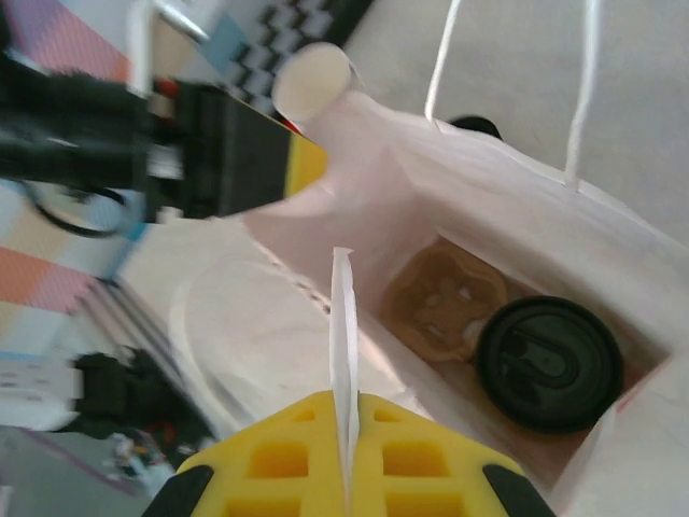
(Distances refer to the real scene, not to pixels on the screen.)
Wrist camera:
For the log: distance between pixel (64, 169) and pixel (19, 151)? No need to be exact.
19 millimetres.
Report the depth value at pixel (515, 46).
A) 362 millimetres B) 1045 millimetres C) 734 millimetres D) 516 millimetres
D
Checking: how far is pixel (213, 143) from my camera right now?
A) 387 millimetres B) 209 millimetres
B
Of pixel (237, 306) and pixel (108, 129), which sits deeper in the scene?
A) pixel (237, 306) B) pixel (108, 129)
A
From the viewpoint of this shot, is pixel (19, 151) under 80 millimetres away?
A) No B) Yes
A
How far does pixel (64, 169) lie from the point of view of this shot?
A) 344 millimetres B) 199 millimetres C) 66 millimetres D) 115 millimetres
B
